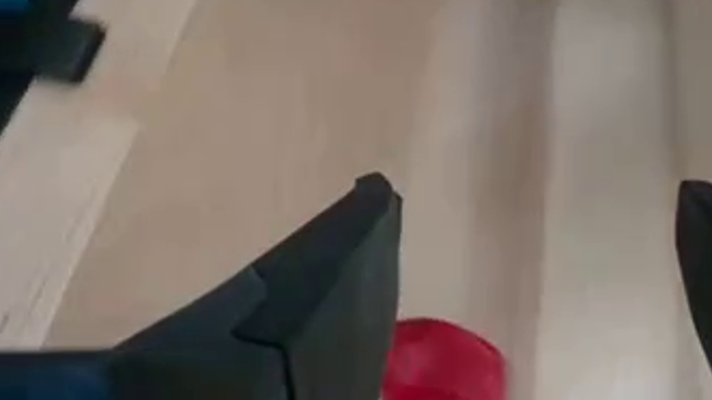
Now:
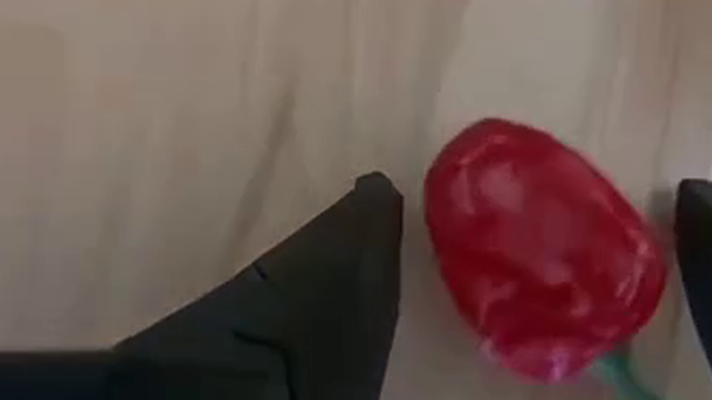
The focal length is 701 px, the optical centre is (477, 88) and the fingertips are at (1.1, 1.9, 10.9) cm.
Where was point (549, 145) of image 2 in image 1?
[452, 328]
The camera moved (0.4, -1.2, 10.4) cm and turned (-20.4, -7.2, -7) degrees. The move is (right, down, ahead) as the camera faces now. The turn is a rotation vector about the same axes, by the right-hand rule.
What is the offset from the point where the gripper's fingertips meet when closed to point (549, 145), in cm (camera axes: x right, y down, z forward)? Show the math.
In image 1: (452, 328)
Lens distortion: small
With the camera's turn undone = (452, 328) rotated by (20.4, 7.2, 7) degrees = (527, 71)
Parallax in y = 71 - 145 = -74 px
Pixels from centre = 71 - 88 = -17 px
Depth = (focal length * move down - pixels from centre * move ahead) / parallax = (701 * (-1.2) - (-17) * 10.4) / (-74) = (-841.2 - (-176.8)) / (-74) = -664.4 / (-74) = 9.0 cm
Right of the camera = (x - centre x) * depth / focal length = (549 - 477) * 9.0 / 701 = 0.9 cm
Down from the camera = (y - centre y) * depth / focal length = (145 - 88) * 9.0 / 701 = 0.7 cm
Offset = (right, down, depth) - fingertips = (0.9, 0.7, 9.0) - (1.1, 1.9, 10.9) = (-0.2, -1.2, -1.9) cm
Between the fingers? maybe
